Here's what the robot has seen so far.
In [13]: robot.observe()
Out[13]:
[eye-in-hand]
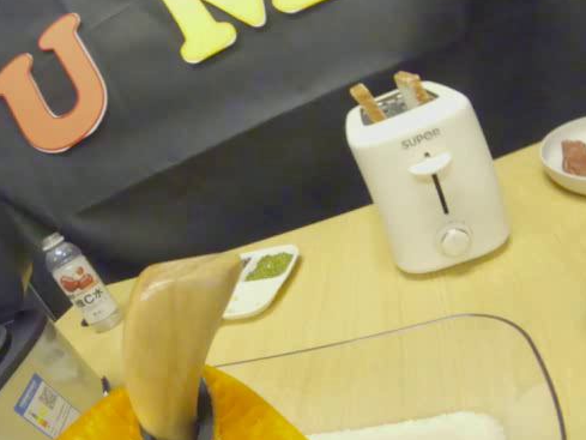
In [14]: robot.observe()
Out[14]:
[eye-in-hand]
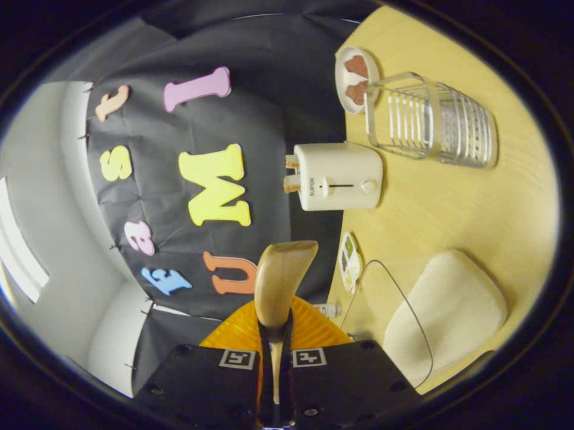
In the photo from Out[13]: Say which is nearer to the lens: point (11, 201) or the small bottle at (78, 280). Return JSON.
{"result": "small bottle at (78, 280)"}

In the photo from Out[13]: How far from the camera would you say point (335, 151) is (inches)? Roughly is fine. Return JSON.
{"result_in": 26}

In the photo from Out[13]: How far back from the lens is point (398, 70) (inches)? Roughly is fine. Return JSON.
{"result_in": 24}

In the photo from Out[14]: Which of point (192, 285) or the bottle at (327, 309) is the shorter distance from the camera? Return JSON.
{"result": "bottle at (327, 309)"}

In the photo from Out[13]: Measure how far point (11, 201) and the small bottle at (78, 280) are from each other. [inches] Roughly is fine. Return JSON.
{"result_in": 18}

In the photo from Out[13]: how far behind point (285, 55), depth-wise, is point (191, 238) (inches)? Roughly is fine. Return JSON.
{"result_in": 5}

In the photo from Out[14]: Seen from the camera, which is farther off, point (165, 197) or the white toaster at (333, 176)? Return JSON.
{"result": "point (165, 197)"}

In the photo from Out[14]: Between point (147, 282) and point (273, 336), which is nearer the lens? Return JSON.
{"result": "point (273, 336)"}

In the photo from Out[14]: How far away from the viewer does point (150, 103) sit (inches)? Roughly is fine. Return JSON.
{"result_in": 20}

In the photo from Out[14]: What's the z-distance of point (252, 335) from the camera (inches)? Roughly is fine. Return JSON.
{"result_in": 3}

